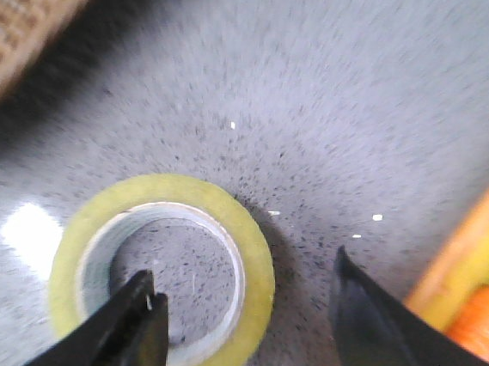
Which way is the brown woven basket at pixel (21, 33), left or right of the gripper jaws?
Left.

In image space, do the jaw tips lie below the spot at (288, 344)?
No.

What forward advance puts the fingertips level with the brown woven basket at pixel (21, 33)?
11.8cm.

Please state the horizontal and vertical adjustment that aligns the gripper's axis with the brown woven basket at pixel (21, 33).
10.7cm to the left, then 6.6cm up.

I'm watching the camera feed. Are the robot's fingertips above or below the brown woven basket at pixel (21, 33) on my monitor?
Below.

